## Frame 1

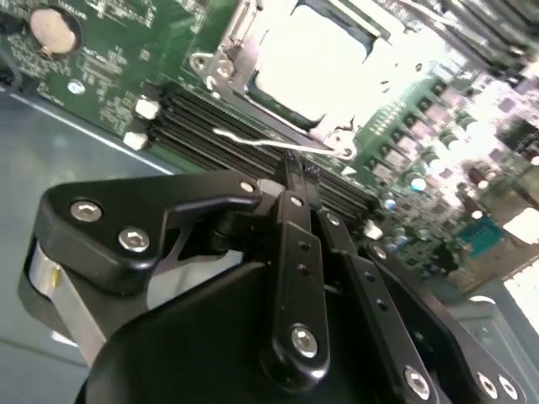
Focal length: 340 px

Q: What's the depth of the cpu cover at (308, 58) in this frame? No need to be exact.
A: Approx. 16 cm.
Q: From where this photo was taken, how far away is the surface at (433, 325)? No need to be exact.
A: Approx. 9 cm.
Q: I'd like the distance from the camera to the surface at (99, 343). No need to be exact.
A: Approx. 6 cm.
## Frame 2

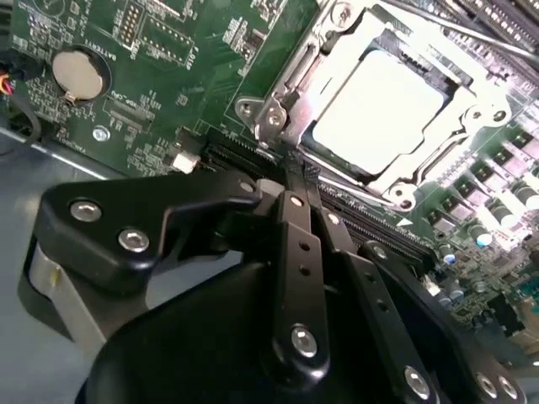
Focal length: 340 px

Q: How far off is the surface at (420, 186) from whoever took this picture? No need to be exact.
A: Approx. 16 cm.
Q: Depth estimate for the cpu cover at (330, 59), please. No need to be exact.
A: Approx. 13 cm.
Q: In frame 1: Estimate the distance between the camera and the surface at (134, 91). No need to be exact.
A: Approx. 18 cm.
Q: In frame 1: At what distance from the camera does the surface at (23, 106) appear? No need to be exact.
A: Approx. 17 cm.
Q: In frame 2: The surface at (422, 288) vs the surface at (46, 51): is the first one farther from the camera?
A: No.
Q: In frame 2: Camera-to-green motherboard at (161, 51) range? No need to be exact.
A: Approx. 13 cm.
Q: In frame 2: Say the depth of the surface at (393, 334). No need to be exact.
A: Approx. 7 cm.
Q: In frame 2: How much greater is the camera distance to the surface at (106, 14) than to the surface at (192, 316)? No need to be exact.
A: Approx. 6 cm.
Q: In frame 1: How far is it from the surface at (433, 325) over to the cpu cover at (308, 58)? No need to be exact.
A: Approx. 12 cm.
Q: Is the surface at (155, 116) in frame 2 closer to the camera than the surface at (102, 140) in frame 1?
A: Yes.
